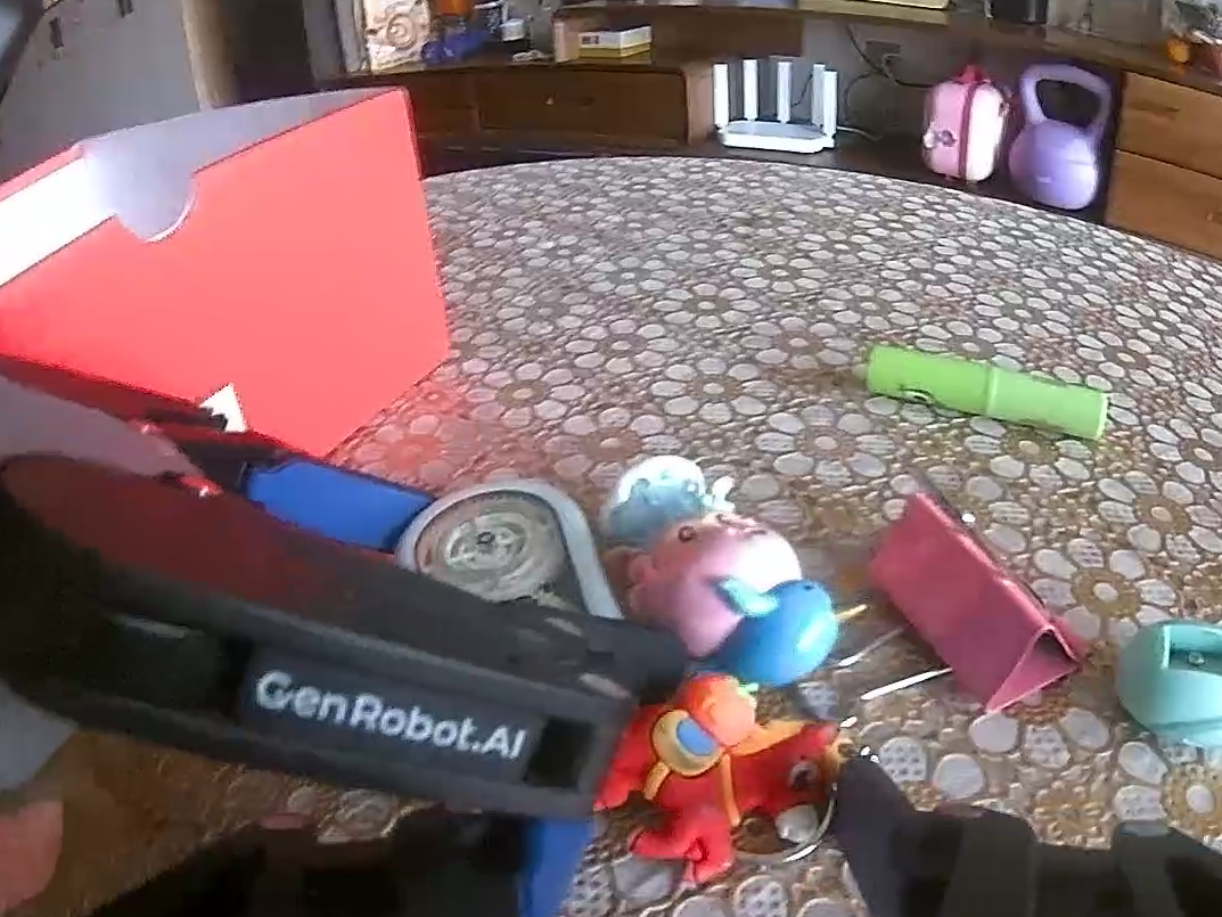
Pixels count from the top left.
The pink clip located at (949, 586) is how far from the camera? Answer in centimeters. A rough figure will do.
19cm.
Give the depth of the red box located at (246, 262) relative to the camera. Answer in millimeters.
About 206mm from the camera.
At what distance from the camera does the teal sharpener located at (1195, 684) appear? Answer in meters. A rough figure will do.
Maybe 0.16m.
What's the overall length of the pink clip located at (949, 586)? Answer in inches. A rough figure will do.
It comes to about 2in.
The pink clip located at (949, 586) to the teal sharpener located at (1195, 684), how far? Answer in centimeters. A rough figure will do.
Around 6cm, point to point.
